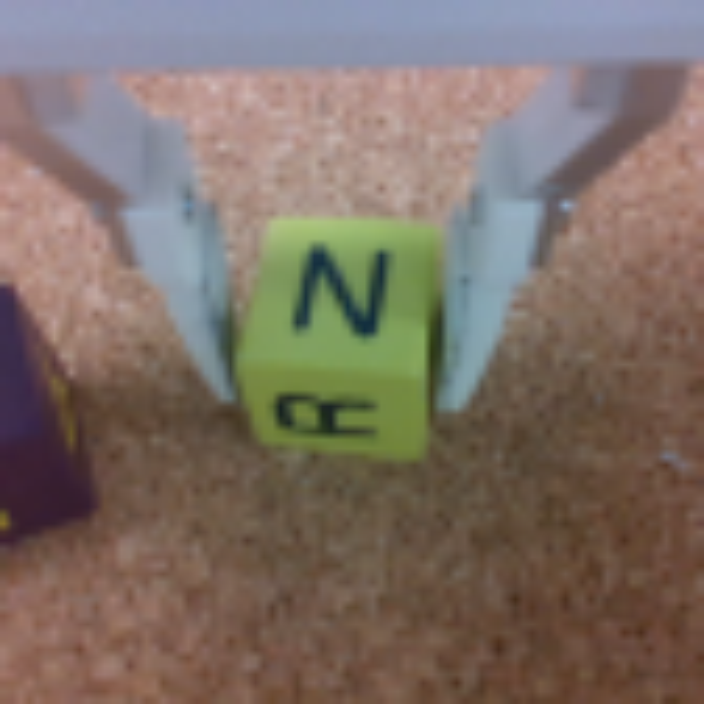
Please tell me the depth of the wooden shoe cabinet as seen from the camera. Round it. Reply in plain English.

I can't answer that: there isn't a wooden shoe cabinet in the photo.

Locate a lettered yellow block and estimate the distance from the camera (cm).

[339, 347], 16 cm

